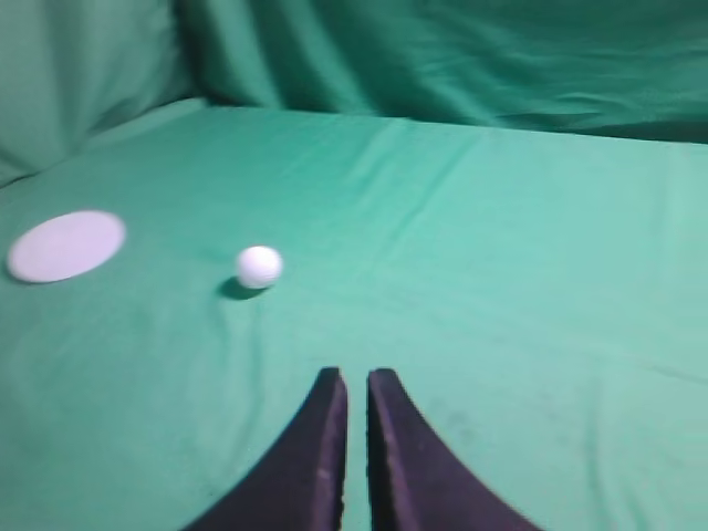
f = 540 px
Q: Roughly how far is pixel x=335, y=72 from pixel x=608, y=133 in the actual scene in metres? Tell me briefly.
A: ~0.40 metres
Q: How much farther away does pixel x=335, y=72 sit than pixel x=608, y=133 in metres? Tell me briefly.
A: Around 0.15 metres, I think.
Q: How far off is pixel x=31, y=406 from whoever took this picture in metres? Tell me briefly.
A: Estimated at 0.44 metres.
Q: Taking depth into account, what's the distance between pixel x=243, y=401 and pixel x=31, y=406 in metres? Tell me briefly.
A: Looks like 0.18 metres.
